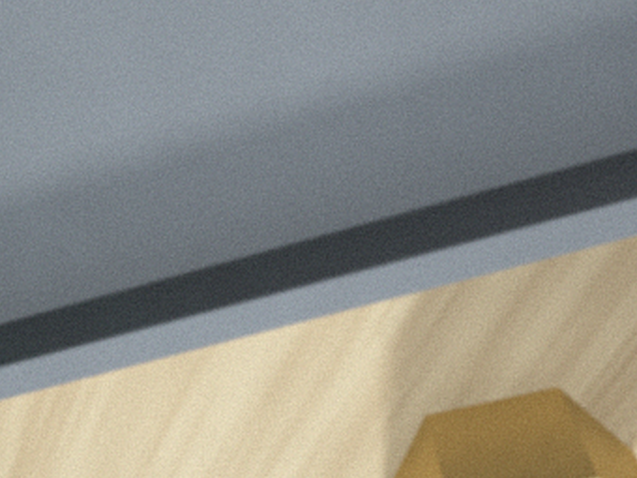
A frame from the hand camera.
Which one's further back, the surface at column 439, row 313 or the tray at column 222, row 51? the surface at column 439, row 313
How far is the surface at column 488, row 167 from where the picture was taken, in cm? 14.7 cm
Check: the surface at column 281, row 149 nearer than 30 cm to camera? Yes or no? yes
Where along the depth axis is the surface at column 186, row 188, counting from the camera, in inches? 5.7 in
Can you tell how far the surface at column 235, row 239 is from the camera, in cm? 14.9 cm
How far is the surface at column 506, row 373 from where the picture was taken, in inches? 6.9 in
